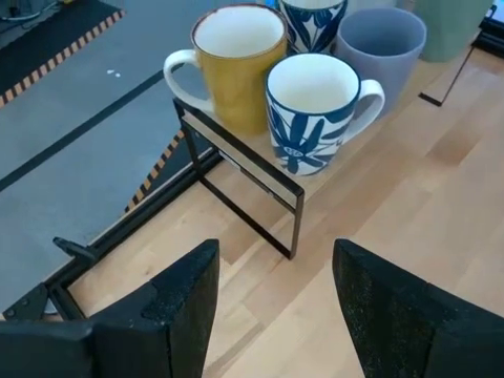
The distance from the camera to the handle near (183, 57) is 34.7 centimeters.
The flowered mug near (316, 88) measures 10.0 centimeters across.
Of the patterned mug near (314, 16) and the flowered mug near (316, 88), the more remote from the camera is the patterned mug.
